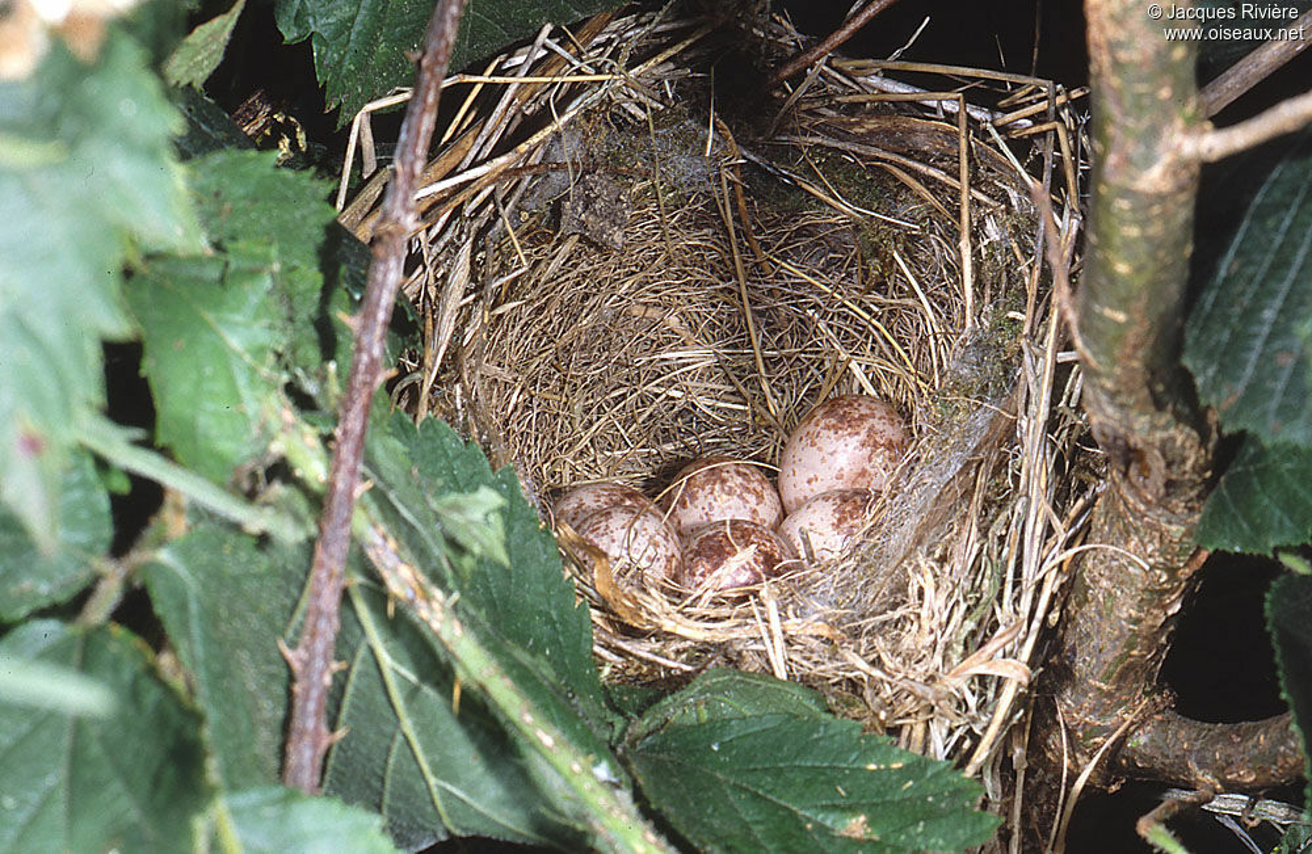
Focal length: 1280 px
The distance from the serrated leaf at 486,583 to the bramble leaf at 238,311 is 0.07 meters.
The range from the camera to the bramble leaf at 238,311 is 0.15 meters.
